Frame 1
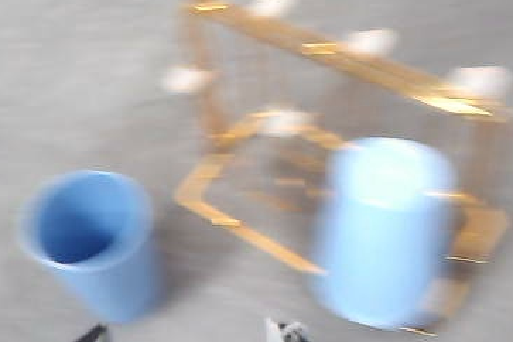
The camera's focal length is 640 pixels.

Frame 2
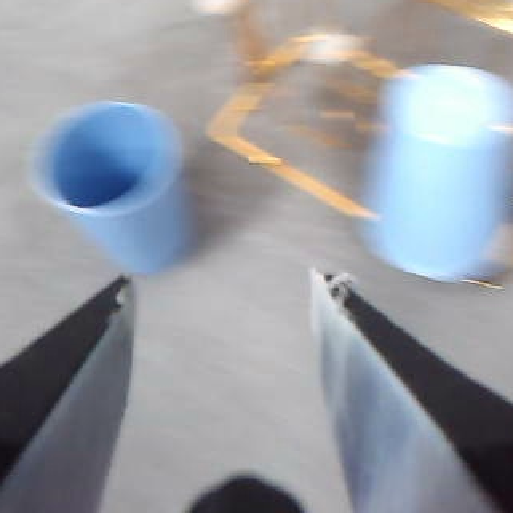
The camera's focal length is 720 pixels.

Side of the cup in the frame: left.
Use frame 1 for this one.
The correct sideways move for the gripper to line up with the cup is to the left.
